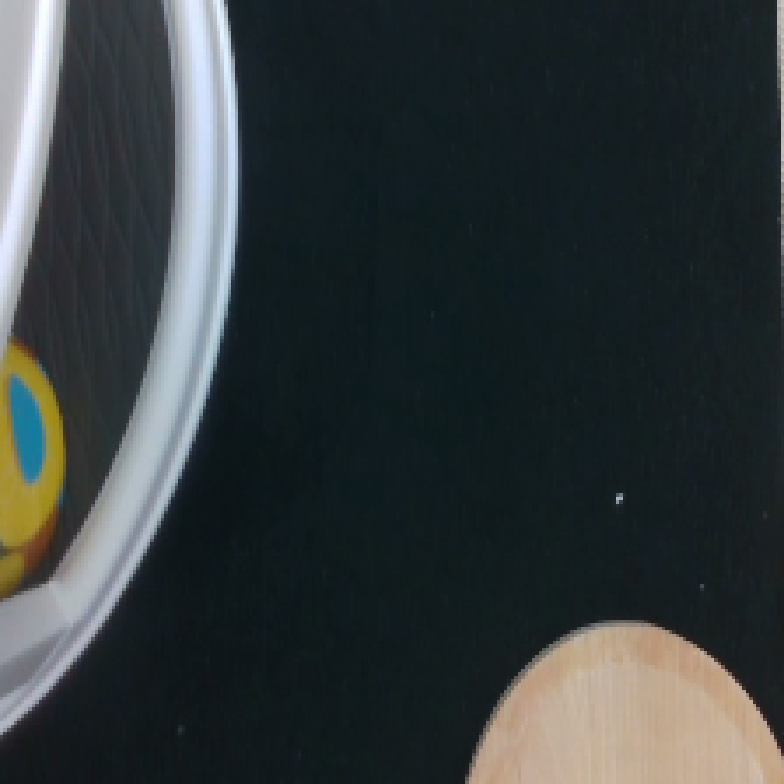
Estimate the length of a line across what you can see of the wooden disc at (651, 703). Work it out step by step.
Physical span ≈ 8.7 cm
Opposite edges: (498, 703), (750, 703)
Span in the image = 750 - 498 = 252 px
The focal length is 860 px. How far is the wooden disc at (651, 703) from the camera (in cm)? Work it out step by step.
Depth = focal length × physical span / span in the image = 860 × 8.7 / 252 = 29.7 cm
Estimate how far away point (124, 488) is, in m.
0.29
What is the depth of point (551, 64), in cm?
30.5
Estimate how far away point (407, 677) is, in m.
0.30
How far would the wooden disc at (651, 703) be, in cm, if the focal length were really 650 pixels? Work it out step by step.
Depth = focal length × physical span / span in the image = 650 × 8.7 / 252 = 22.4 cm
